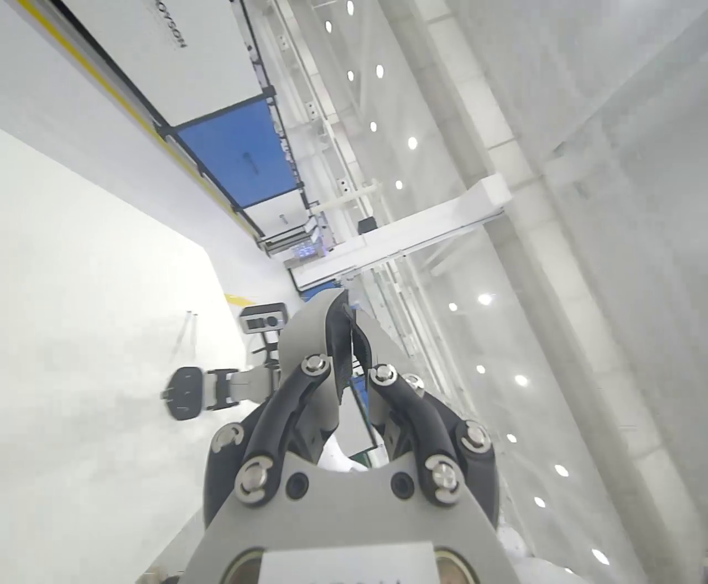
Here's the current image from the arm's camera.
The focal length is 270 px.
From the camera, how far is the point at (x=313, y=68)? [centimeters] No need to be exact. Roughly 444 centimeters from the viewpoint.
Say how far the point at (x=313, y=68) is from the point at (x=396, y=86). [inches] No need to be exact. Around 73 inches.
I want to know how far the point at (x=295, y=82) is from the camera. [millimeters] It's roughly 4249 millimeters from the lens.
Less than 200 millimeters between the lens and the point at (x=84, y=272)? nope
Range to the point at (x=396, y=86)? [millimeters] About 3694 millimeters.
